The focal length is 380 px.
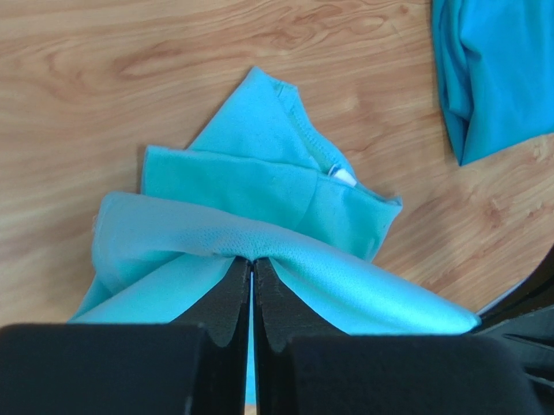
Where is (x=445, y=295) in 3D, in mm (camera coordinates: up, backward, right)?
(-104, -453, 198)

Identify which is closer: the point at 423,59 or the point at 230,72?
the point at 230,72

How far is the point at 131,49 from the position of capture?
0.257m

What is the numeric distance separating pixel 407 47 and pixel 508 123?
137 millimetres

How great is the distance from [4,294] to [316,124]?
27.3 centimetres

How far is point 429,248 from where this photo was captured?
431mm

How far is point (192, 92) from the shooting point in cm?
28.2

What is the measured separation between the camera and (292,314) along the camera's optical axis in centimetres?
8.3

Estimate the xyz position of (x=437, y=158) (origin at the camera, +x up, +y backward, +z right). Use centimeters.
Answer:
(5.5, -42.5, 17.7)

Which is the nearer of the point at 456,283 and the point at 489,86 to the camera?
the point at 489,86

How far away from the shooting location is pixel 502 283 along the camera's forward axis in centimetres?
51.1

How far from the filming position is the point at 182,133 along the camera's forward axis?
0.921 feet

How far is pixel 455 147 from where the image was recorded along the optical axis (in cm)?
42.2

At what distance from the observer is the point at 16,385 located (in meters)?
0.029

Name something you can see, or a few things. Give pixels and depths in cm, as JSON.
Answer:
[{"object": "folded teal shirt", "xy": [504, 70], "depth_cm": 40.2}, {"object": "green cloth", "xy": [261, 191], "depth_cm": 30.6}]

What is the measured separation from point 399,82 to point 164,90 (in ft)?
0.789

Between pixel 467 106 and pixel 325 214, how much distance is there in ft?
0.658

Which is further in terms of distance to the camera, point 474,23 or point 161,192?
point 474,23
